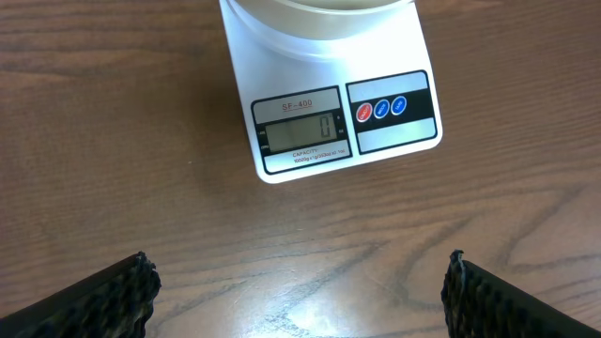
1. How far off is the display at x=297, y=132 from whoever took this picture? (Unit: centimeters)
The camera is 22.5 centimeters from the display at x=297, y=132.
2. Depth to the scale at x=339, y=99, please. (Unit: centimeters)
Estimated at 23.0 centimeters.
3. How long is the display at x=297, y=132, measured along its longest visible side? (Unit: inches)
Estimated 2.0 inches.
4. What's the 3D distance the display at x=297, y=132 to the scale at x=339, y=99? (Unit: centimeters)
4.1 centimeters
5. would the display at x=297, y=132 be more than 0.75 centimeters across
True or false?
True.
